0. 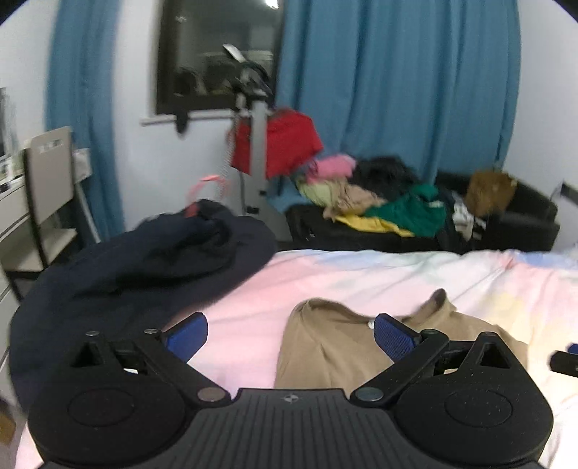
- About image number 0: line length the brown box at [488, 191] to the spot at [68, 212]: 2.395m
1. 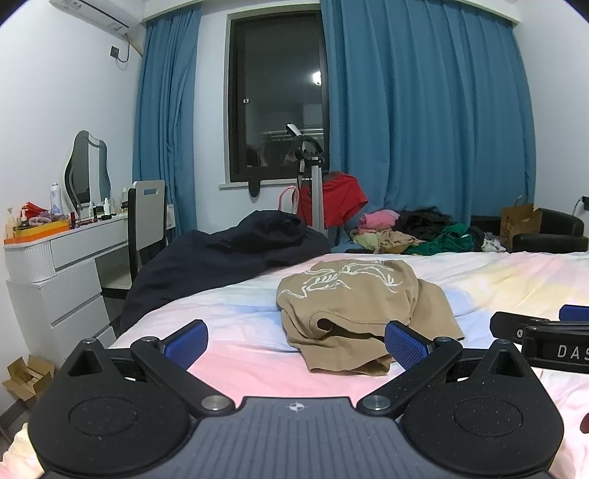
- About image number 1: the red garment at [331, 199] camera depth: 1.408m
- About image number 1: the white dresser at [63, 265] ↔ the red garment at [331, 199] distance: 1.328m
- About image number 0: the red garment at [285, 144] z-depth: 0.982m
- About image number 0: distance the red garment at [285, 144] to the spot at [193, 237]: 0.792m
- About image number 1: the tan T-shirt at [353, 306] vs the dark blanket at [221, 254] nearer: The tan T-shirt
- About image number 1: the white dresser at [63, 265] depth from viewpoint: 0.816m
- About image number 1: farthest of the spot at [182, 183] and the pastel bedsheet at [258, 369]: The spot at [182, 183]
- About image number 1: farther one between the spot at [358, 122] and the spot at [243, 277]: The spot at [358, 122]
